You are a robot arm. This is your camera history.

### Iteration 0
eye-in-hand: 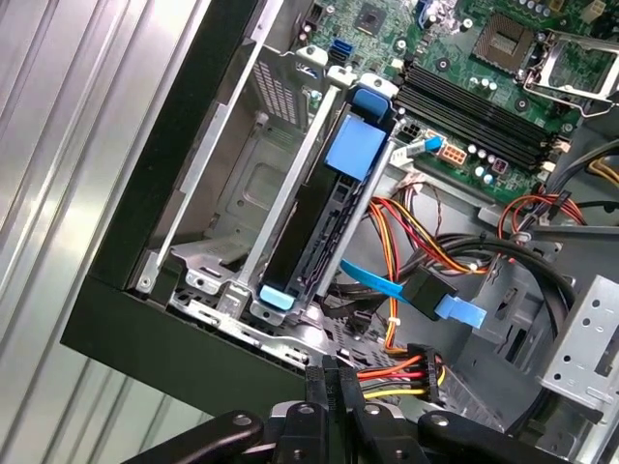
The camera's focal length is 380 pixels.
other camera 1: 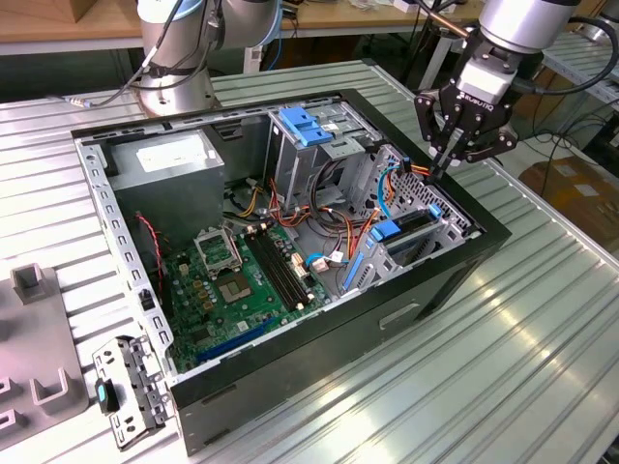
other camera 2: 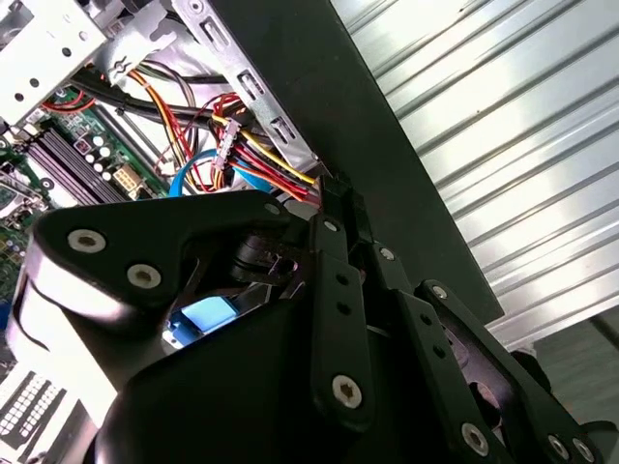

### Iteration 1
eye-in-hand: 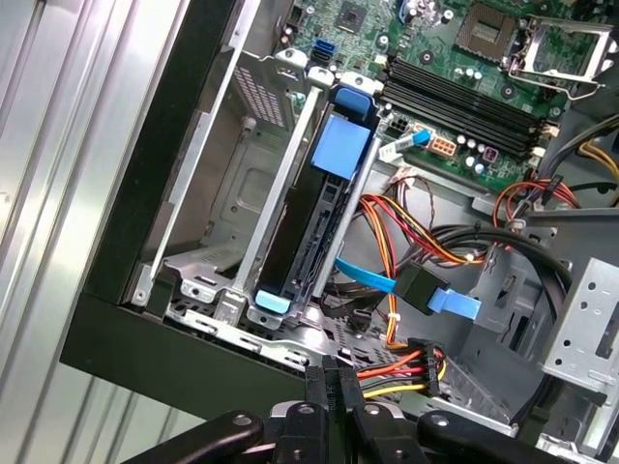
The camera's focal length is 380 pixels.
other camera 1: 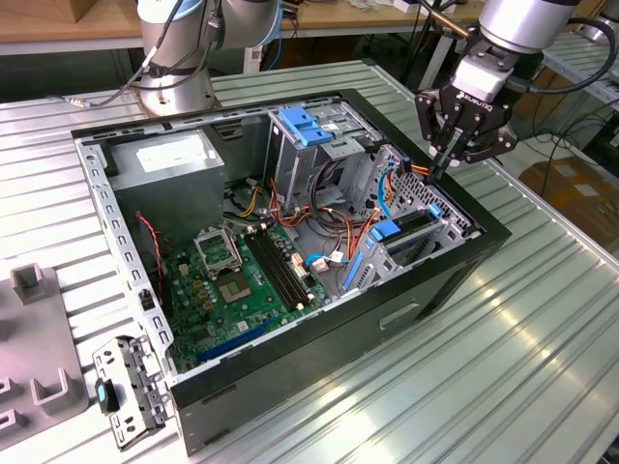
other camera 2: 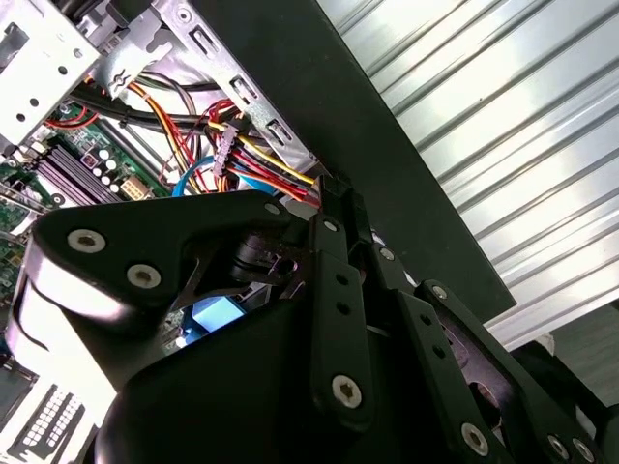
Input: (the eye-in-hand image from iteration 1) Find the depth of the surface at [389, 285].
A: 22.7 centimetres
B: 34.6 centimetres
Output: A
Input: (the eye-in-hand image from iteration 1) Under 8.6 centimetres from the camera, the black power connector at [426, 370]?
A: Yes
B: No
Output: B
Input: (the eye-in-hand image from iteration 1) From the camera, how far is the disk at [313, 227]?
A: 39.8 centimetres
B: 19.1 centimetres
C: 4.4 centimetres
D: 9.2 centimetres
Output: B
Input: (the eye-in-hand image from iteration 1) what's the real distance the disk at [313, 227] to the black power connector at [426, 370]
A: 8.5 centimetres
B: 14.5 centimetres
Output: A
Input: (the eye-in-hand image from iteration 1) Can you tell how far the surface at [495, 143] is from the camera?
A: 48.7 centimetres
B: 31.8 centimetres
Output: B
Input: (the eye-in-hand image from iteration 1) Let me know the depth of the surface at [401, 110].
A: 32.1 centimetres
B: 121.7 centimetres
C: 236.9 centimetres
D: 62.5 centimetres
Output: A
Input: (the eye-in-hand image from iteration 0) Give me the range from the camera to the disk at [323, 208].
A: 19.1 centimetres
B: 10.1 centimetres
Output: A
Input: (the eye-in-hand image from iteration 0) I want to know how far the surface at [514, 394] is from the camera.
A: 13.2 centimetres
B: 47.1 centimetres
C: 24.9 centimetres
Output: C
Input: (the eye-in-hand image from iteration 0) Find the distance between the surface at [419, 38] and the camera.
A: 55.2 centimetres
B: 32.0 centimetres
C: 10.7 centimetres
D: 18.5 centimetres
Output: B
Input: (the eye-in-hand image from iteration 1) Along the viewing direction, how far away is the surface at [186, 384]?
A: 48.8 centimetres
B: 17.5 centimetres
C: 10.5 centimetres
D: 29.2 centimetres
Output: B
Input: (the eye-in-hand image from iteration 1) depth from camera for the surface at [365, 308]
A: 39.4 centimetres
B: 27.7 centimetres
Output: B
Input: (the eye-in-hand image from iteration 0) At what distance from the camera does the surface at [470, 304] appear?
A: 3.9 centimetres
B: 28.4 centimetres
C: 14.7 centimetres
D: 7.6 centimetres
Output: C
